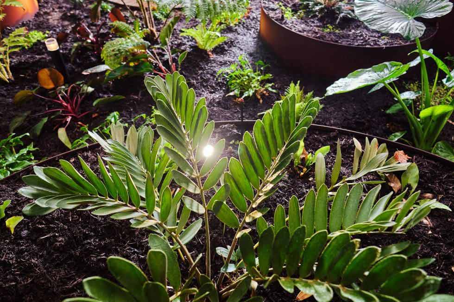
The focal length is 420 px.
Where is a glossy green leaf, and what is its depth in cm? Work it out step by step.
Position in the image: (368, 76)
Edges: (326, 93), (408, 64)
Size in pixels = √((408 − 326)² + (93 − 64)²) = 87 px
Real size ≈ 28.0 cm
Distance from the camera = focal length × real size / size in pixels = 420 × 28.0 / 87 = 135.2 cm
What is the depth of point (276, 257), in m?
0.774
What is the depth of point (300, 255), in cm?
77.0
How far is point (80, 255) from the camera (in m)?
1.109
